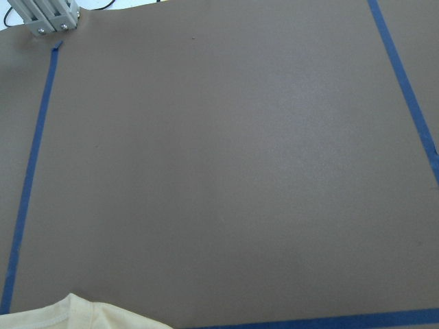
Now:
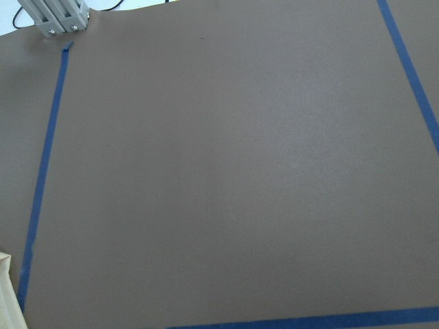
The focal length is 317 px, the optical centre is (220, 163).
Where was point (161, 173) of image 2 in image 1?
[150, 174]
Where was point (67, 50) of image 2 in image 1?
[57, 49]
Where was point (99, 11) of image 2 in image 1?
[89, 10]
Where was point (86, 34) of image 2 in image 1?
[76, 33]
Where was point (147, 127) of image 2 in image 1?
[136, 128]
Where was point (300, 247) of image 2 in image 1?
[288, 249]
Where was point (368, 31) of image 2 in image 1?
[359, 32]
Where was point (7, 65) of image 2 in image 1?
out of view
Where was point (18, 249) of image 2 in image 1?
[3, 251]
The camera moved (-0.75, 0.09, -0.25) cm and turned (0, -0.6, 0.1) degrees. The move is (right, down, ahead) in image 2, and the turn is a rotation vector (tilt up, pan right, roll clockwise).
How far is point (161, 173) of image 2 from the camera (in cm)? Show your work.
Same point in image 1: (150, 174)
Lens distortion: small
Without the rotation = (150, 174) rotated by (0, 0.6, -0.1) degrees = (153, 174)
Shift in x = 153 − 161 = -8 px, too small to triangulate
Depth ≈ 32.1 cm
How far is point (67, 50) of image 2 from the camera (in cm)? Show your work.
Same point in image 1: (57, 49)
Lens distortion: small
Without the rotation = (57, 49) rotated by (0, 0.6, -0.1) degrees = (61, 50)
Shift in x = 61 − 67 = -6 px, too small to triangulate
Depth ≈ 42.4 cm
